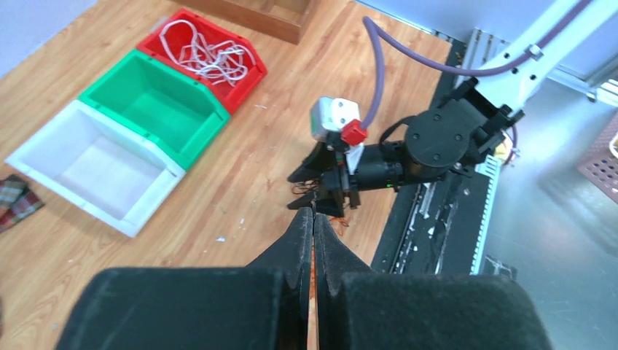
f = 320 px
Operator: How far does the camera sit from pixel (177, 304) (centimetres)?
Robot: 3.2
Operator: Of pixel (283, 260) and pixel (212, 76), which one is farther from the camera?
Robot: pixel (212, 76)
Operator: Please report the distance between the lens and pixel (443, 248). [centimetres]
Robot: 51.7
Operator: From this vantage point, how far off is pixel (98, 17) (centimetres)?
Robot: 61.8
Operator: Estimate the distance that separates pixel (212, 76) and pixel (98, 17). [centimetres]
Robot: 28.5
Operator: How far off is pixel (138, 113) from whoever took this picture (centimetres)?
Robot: 54.3
